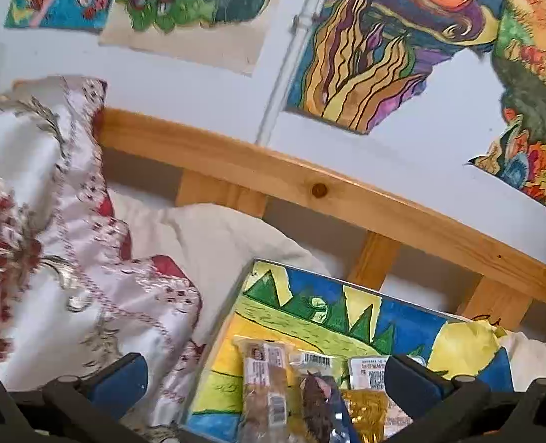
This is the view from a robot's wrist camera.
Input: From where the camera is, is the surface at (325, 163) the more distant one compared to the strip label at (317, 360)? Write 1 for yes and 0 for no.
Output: 1
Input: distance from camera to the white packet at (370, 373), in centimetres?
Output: 36.6 centimetres
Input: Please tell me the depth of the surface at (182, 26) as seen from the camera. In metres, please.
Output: 0.493 metres
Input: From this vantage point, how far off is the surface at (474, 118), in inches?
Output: 19.6 inches
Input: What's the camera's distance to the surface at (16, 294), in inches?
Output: 10.2 inches
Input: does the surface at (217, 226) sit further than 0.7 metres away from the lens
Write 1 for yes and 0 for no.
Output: 0
